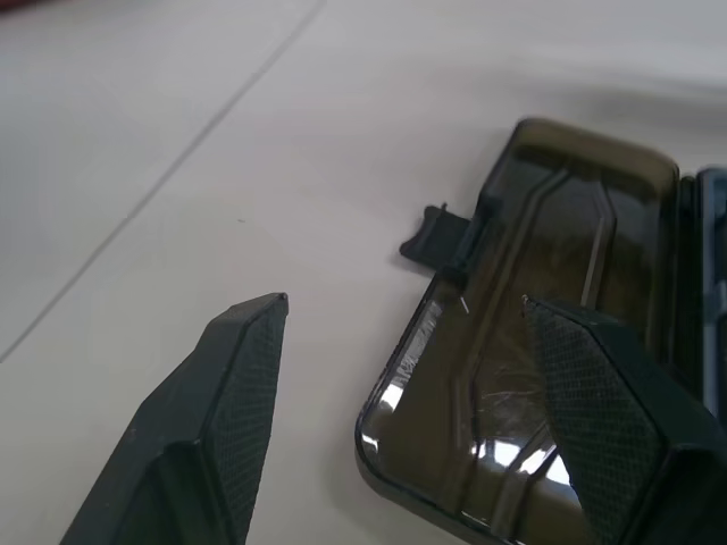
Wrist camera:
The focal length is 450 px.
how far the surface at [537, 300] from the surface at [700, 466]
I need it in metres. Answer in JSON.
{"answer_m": 0.048}
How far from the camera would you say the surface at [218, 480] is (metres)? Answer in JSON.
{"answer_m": 0.061}
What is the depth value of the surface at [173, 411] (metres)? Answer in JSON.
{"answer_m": 0.061}
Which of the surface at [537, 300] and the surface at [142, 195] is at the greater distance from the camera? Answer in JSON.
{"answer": "surface at [142, 195]"}
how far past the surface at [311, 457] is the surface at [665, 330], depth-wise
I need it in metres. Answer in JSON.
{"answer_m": 0.034}
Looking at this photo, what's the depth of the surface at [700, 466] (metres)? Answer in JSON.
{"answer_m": 0.056}
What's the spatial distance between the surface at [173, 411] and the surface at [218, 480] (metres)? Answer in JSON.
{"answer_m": 0.011}
